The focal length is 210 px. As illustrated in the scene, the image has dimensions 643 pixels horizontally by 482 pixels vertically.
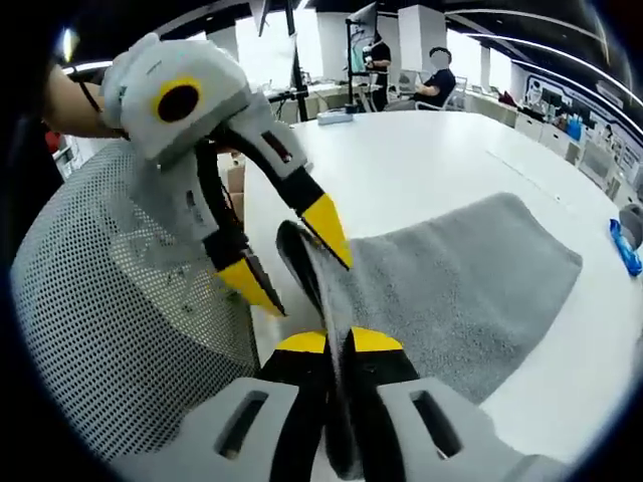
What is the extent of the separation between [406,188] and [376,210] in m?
0.074

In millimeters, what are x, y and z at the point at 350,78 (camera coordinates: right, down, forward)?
(148, -1372, 1518)

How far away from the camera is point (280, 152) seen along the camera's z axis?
0.126 metres

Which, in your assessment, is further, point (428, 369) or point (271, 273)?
point (271, 273)

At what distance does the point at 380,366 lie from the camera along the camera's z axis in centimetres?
6.9

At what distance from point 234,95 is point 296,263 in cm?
11.4

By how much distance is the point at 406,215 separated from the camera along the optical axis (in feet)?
0.841

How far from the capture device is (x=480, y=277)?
172mm

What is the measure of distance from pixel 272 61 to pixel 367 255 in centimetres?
464.1

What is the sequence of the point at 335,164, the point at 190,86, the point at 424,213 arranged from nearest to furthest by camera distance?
the point at 190,86
the point at 424,213
the point at 335,164

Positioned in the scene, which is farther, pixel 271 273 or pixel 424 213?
pixel 424 213

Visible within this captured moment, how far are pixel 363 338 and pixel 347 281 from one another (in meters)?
0.093

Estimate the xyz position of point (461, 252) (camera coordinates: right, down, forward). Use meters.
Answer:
(0.137, 0.021, 0.198)

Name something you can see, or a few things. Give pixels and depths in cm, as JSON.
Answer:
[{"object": "grey towel", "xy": [452, 281], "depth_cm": 17.5}, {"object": "white table", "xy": [422, 161], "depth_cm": 36.9}]

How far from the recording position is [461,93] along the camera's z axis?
81.97 inches

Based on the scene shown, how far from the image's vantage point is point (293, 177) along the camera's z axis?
129 mm

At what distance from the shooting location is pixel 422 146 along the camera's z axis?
0.429 meters

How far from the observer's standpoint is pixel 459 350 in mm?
128
